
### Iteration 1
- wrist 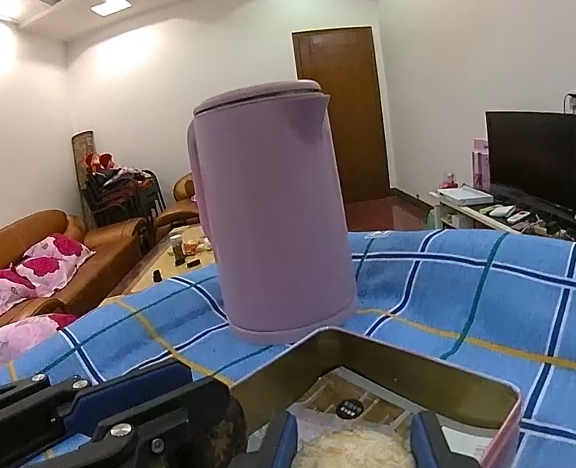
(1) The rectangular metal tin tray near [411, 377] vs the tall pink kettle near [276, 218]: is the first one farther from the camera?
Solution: No
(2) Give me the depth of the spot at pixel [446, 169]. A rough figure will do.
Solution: 3.0 meters

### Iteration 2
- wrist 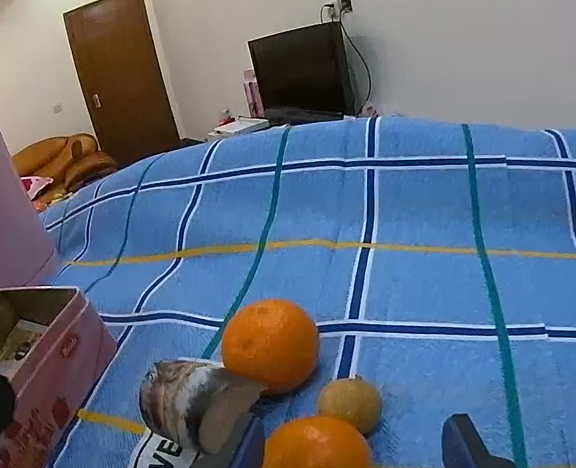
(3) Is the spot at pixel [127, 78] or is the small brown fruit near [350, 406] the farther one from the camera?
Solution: The spot at pixel [127, 78]
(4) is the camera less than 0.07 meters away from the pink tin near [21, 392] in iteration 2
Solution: No
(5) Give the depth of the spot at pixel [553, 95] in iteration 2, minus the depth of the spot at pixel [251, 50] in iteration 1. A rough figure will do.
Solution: -3.1 meters

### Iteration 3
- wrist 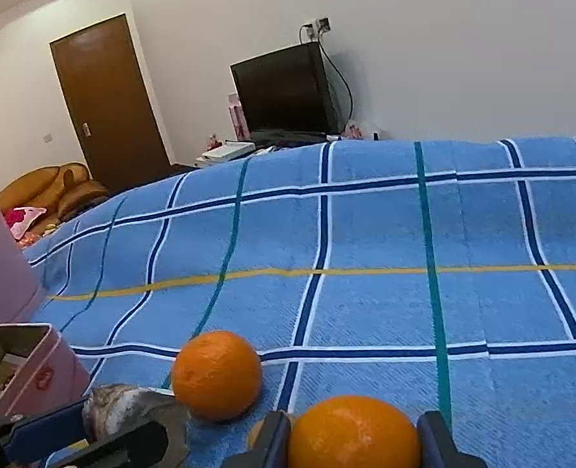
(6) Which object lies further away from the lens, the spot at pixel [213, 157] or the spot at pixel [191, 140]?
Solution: The spot at pixel [191, 140]
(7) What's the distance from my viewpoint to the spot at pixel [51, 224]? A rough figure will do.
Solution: 2.9 meters
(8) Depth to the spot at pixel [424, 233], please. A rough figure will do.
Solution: 0.3 meters
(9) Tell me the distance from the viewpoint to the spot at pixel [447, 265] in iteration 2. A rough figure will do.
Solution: 0.2 meters
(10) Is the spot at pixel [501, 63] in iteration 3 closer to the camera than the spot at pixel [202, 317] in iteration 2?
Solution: No
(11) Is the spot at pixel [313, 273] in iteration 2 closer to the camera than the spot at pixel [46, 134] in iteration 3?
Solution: Yes
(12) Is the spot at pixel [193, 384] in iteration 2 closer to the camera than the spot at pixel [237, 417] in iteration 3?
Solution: Yes
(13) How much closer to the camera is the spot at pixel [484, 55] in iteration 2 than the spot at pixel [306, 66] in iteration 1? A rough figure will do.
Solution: 3.0 meters
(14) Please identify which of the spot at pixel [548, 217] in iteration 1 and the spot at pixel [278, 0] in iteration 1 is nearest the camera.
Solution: The spot at pixel [548, 217] in iteration 1
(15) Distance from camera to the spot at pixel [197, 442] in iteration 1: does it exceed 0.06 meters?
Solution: Yes
